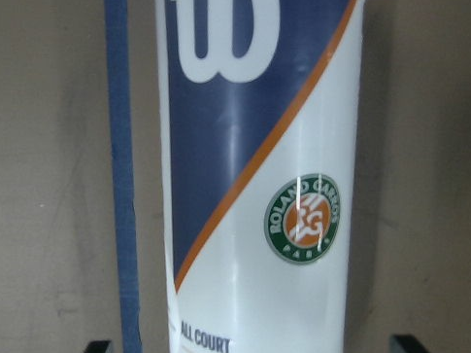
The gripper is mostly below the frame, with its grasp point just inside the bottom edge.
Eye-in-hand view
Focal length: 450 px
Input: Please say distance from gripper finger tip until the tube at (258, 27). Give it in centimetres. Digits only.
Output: 10.8
